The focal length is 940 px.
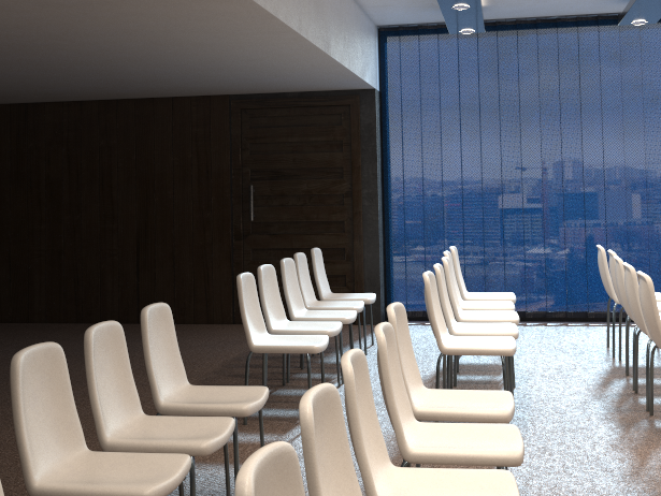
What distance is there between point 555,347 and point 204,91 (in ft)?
14.1

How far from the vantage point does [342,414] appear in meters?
2.76

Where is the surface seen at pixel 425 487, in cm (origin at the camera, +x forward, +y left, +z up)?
(319, -31, -78)

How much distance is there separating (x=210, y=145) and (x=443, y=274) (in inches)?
167

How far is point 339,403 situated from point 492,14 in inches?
290

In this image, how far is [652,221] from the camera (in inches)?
376

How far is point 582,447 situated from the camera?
529 cm

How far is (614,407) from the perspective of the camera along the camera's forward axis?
6.17 m

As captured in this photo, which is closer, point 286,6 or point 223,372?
point 286,6

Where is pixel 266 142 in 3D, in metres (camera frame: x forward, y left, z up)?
(10.01, 0.69, 1.13)

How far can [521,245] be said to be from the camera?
9819mm

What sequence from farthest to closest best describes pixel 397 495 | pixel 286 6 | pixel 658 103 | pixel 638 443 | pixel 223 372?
pixel 658 103 → pixel 223 372 → pixel 286 6 → pixel 638 443 → pixel 397 495

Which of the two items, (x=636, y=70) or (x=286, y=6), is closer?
(x=286, y=6)

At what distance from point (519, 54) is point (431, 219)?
196 cm

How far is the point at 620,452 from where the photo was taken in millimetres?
5175

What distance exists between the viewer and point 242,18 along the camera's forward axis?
552cm

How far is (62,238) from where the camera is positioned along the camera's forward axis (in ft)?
34.4

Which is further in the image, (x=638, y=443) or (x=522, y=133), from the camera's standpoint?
(x=522, y=133)

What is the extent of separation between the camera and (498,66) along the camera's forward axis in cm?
970

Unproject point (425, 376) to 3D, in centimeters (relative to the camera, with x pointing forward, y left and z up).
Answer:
(727, -71, -95)

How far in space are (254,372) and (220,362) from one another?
540 millimetres

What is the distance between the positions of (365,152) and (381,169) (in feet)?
1.12

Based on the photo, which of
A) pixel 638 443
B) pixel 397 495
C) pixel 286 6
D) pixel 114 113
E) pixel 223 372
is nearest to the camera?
pixel 397 495
